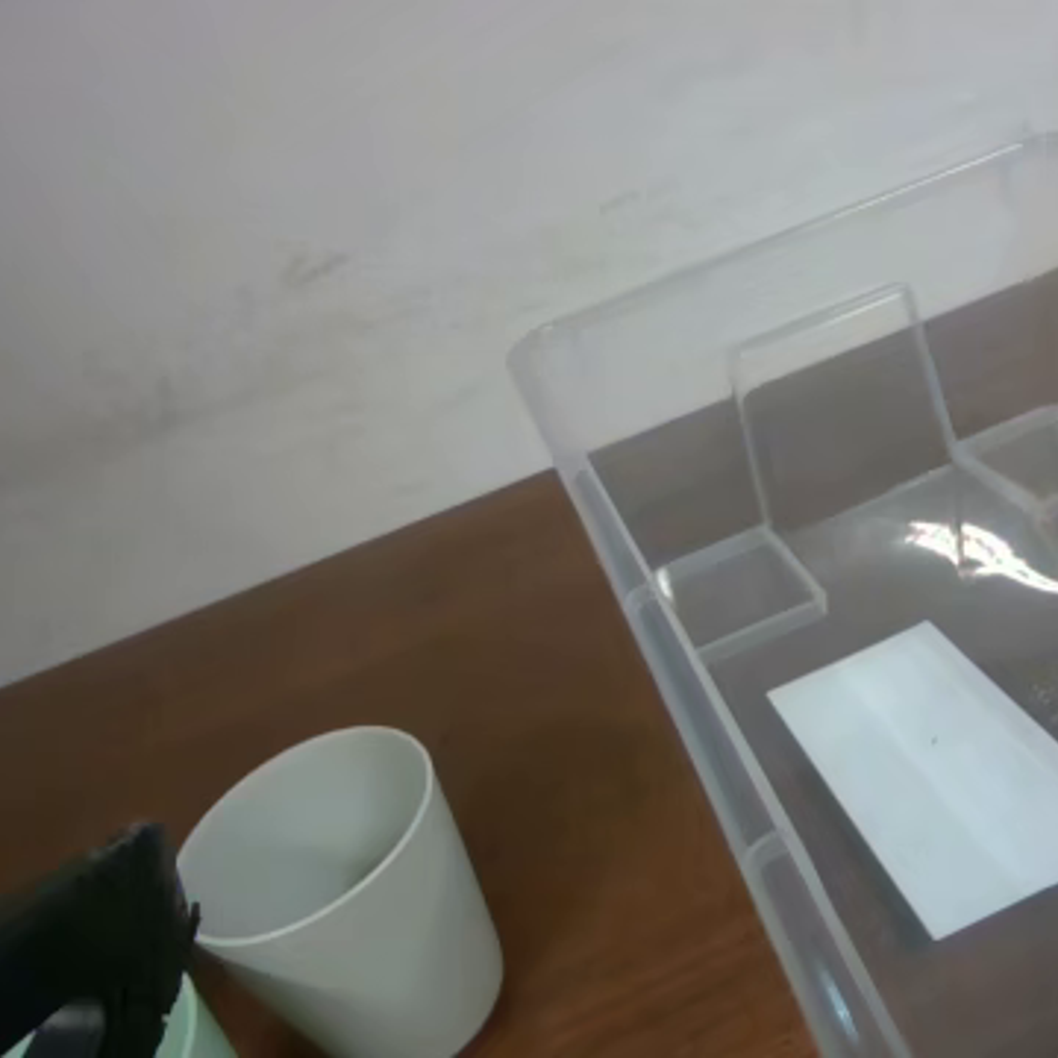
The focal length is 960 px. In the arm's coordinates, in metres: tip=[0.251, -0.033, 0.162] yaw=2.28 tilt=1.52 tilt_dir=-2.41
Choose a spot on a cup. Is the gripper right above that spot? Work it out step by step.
Cup: at (324, 865)
Spot straight below the gripper: below the picture
Offset right in the picture ≈ -0.151 m
Offset up in the picture ≈ 0.151 m
Picture right, in the arm's axes = (cos(yaw), sin(yaw)) = (cos(2.28), sin(2.28)) = (-0.651, 0.759)
Picture up, in the arm's axes = (-sin(yaw), cos(yaw)) = (-0.759, -0.651)
Move = offset right * picture right + offset up * picture up = -0.151 * (-0.651, 0.759) + 0.151 * (-0.759, -0.651) = (-0.016, -0.213) m
Goal = tip + move = (0.251, -0.033) + (-0.016, -0.213) = (0.235, -0.246) m
Length of the move = sqrt((-0.016)^2 + (-0.213)^2) = 0.214 m
Lined up (within 0.02 m)? 0.214 >= 0.02, so no
